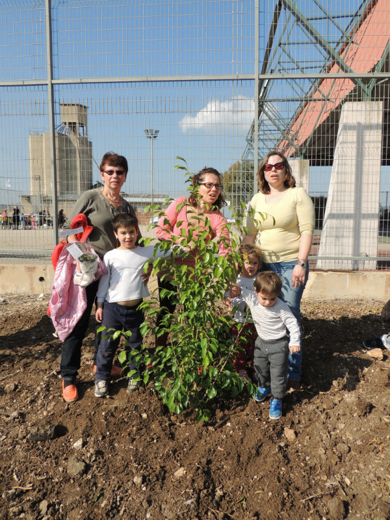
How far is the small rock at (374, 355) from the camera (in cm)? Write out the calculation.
Edge pixels: (367, 354), (383, 354)
Physical size: about 14.5 cm
Size in the image = 383 - 367 = 16 px
Focal length: about 380 px
Distance from the camera = focal length * physical size / size in the image = 380 * 14.5 / 16 = 344.4 cm
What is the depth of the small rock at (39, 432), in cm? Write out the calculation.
Edge pixels: (27, 437), (54, 429)
Physical size: about 18.6 cm
Size in the image = sqrt((54 - 27)^2 + (437 - 429)^2) = 28 px
Distance from the camera = focal length * physical size / size in the image = 380 * 18.6 / 28 = 252.4 cm
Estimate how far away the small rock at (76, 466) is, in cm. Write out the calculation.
Edge pixels: (72, 456), (72, 477)
Physical size: about 12.5 cm
Size in the image = 477 - 456 = 21 px
Distance from the camera = focal length * physical size / size in the image = 380 * 12.5 / 21 = 226.2 cm
